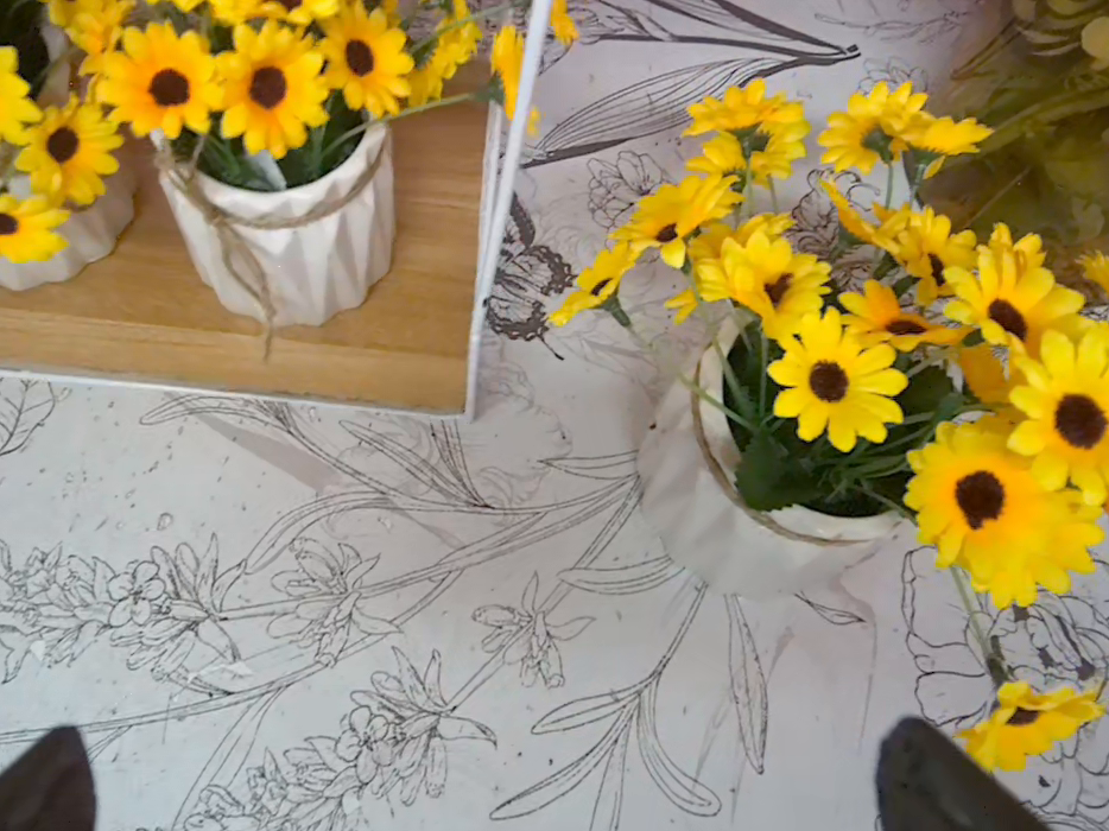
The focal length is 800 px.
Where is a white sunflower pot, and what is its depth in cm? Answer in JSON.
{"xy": [304, 243], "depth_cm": 29.7}
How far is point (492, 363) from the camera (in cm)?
36.1
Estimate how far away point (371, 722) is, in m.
0.29
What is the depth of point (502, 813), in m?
0.28
